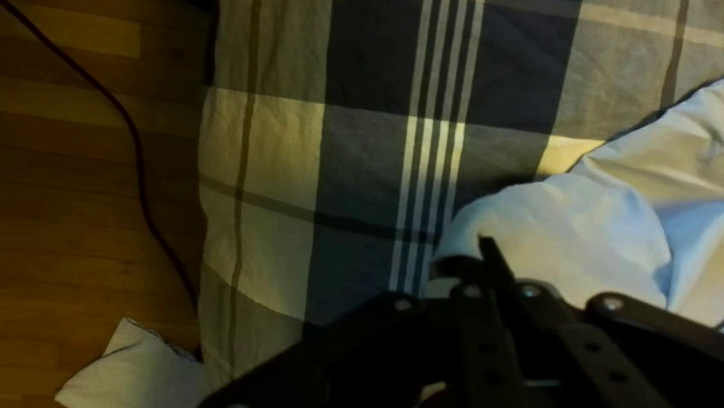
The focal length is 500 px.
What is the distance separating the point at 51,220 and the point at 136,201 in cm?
16.3

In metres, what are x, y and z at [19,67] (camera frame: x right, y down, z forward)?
(-0.587, -0.234, 0.885)

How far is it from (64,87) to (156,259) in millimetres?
345

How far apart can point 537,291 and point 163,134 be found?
2.972 feet

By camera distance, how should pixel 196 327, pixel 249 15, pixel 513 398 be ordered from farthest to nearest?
1. pixel 196 327
2. pixel 249 15
3. pixel 513 398

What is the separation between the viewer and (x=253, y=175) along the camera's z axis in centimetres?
38.5

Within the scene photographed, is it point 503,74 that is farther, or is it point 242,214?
point 242,214

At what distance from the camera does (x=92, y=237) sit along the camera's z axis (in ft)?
3.177

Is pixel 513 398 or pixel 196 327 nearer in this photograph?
pixel 513 398

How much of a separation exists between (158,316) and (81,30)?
21.39 inches

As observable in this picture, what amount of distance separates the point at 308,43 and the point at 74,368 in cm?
99.4

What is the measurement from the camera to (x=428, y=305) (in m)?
0.129

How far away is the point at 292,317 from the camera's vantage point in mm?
372

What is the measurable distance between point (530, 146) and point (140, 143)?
789 mm

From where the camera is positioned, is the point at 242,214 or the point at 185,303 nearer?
the point at 242,214

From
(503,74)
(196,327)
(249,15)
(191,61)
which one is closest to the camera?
(503,74)

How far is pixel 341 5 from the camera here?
0.321 metres

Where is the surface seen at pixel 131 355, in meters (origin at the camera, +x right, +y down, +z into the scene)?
(-0.465, 0.307, 1.015)

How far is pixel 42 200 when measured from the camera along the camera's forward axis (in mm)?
946

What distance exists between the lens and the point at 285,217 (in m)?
0.367

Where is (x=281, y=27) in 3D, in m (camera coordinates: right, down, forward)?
(-0.055, -0.122, 0.349)

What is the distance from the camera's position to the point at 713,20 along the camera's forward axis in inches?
12.77

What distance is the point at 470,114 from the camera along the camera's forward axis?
321 millimetres
